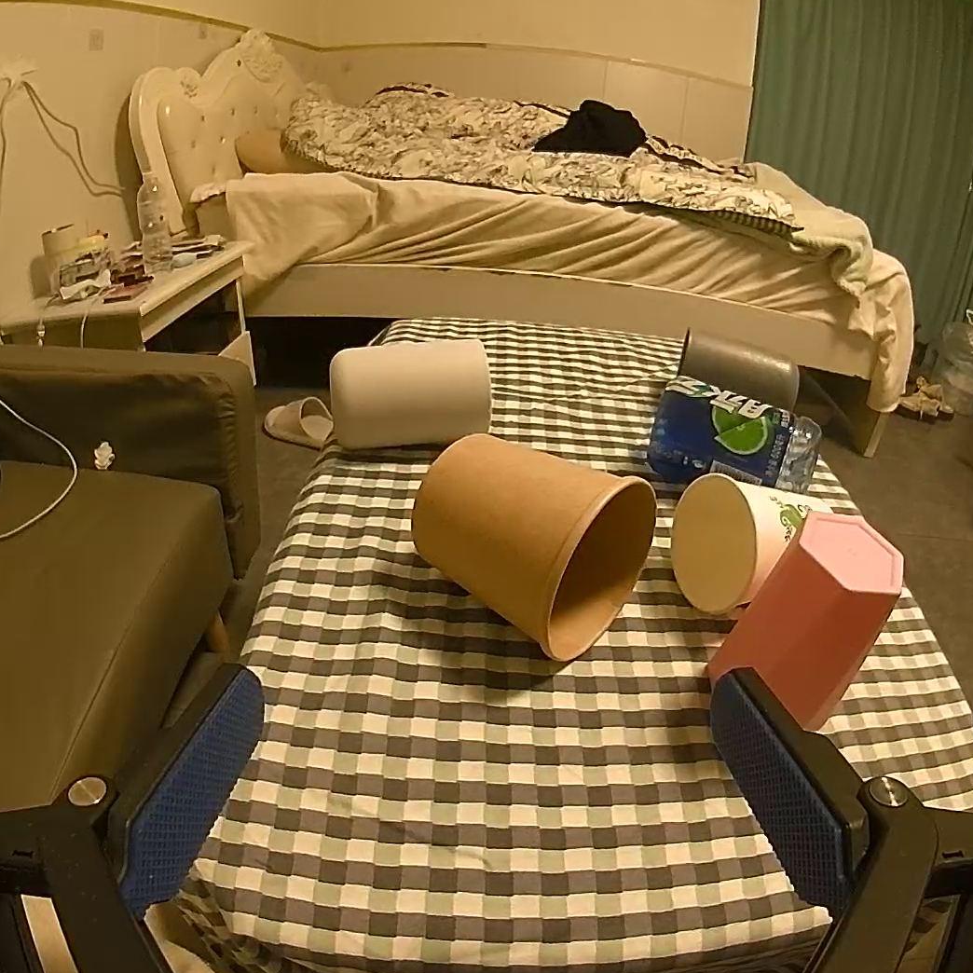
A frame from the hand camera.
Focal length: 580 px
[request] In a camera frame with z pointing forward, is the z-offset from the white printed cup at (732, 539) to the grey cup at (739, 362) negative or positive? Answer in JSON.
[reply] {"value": "positive"}
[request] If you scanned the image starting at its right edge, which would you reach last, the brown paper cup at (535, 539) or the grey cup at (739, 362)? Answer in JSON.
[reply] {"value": "the brown paper cup"}
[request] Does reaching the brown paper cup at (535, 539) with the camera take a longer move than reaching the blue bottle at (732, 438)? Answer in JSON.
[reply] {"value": "no"}
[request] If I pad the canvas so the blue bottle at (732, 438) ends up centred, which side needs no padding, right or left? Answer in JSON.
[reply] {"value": "left"}
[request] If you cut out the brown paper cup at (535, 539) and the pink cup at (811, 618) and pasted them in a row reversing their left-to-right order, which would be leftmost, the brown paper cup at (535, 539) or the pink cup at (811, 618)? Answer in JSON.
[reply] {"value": "the pink cup"}
